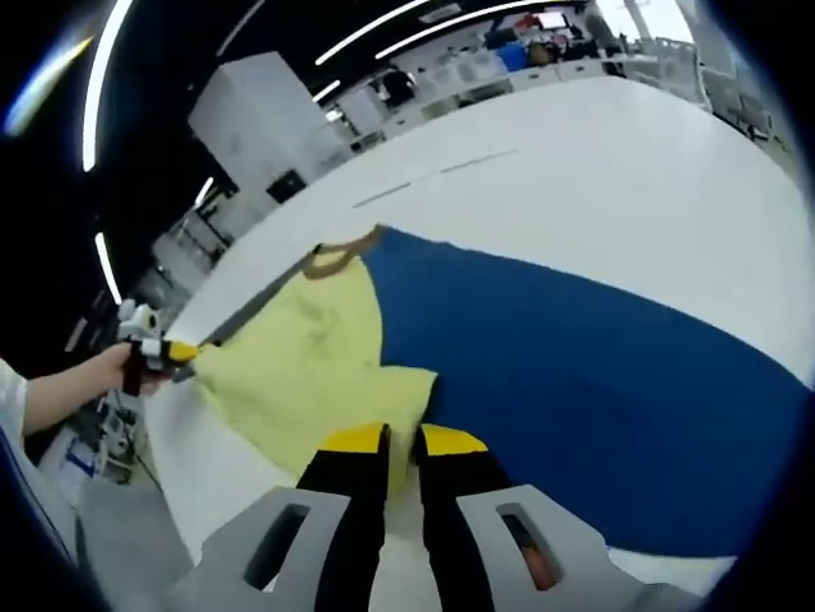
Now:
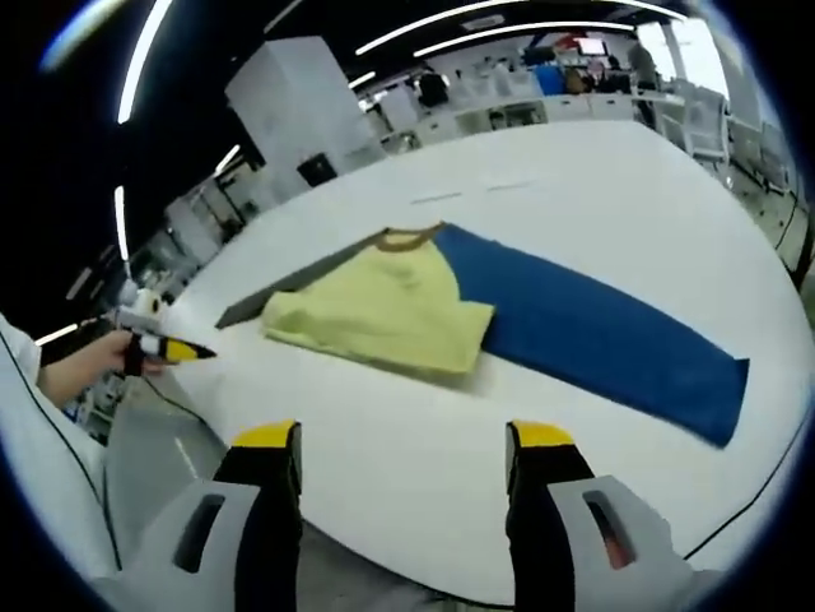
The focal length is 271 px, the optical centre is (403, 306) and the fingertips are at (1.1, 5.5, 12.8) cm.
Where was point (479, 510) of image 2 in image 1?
out of view
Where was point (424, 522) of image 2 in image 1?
out of view
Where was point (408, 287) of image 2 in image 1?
[317, 336]
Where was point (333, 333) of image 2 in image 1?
[237, 407]
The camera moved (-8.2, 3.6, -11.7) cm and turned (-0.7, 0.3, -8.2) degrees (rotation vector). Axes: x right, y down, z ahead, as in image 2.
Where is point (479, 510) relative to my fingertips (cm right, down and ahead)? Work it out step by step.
Same point in image 1: out of view, so can't triangulate
Depth ≈ 14.1 cm
Right of the camera ≈ 5.2 cm
Down from the camera ≈ 13.9 cm
Offset = (right, down, depth) − fingertips = (5.2, 13.9, 14.1) − (1.1, 5.5, 12.8) = (4.1, 8.4, 1.3) cm
Between the fingers? no
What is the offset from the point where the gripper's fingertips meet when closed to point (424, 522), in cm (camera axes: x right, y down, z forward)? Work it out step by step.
Same point in image 1: out of view, so can't triangulate
Depth ≈ 14.8 cm
Right of the camera ≈ 1.5 cm
Down from the camera ≈ 15.4 cm
Offset = (right, down, depth) − fingertips = (1.5, 15.4, 14.8) − (1.1, 5.5, 12.8) = (0.4, 9.9, 2.0) cm
Between the fingers? no
